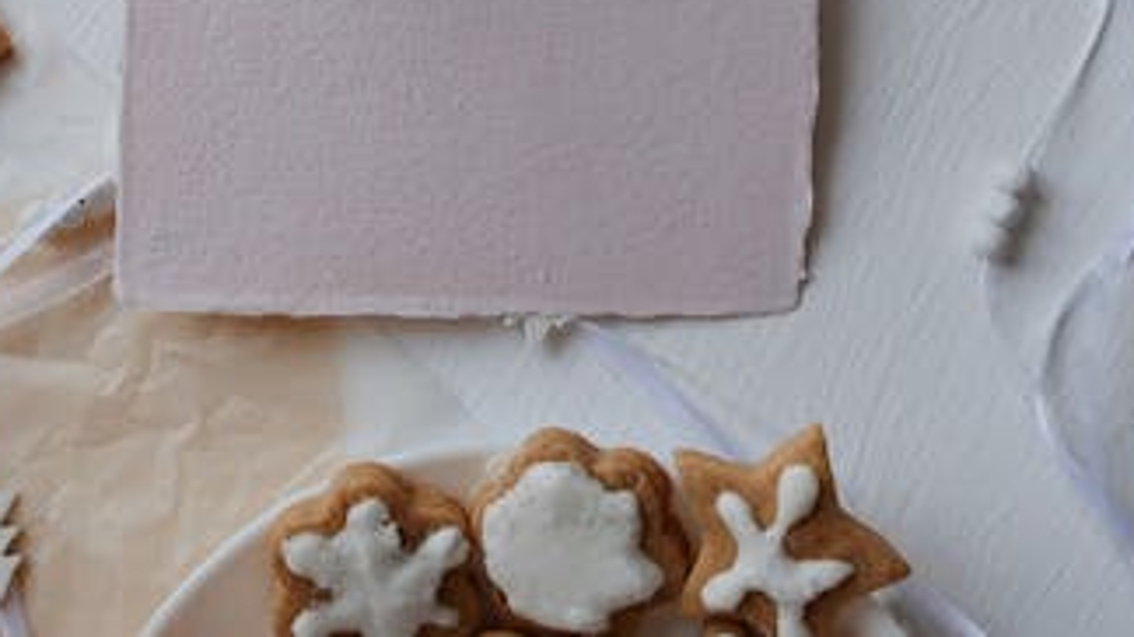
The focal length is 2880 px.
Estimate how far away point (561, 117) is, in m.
0.616
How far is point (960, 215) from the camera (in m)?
0.610
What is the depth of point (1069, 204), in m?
0.611
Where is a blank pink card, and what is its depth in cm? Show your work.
Pixel: (467, 64)
Edges: (131, 71), (810, 50)
Size in pixels = √((810 - 131)² + (71 - 50)²) = 679 px
Actual size ≈ 14.6 cm
Distance from the camera = focal length × actual size / size in pixels = 2880 × 14.6 / 679 = 61.9 cm
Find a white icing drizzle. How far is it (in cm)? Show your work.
Pixel: (568, 547)
Edges: (502, 495), (638, 603)
Size in pixels = √((638 - 502)² + (603 - 495)²) = 174 px
Actual size ≈ 3.5 cm
Distance from the camera = focal length × actual size / size in pixels = 2880 × 3.5 / 174 = 57.9 cm
